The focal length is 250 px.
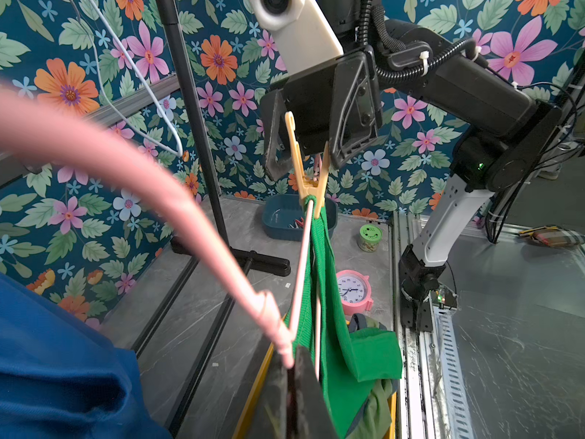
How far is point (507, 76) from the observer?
60.2 centimetres

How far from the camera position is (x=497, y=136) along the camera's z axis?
36.4cm

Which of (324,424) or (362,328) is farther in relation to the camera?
(362,328)

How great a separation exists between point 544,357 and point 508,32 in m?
0.696

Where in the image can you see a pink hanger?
(108, 159)

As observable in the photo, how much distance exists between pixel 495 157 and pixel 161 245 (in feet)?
2.954

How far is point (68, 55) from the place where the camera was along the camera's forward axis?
501 millimetres

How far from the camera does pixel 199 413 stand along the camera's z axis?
49.3 cm

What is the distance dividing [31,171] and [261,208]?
626 mm

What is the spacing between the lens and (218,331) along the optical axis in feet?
1.995

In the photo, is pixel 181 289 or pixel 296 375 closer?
pixel 296 375

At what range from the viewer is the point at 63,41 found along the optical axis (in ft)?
1.605

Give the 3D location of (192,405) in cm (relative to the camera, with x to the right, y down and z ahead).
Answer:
(-20.6, 35.8, 50.3)

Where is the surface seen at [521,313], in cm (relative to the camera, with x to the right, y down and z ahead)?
(58.9, 22.6, 62.0)

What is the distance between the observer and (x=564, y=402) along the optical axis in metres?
0.486

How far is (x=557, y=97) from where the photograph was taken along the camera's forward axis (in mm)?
596

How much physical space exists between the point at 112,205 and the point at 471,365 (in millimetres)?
938

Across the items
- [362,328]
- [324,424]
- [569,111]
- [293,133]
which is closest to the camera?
[324,424]
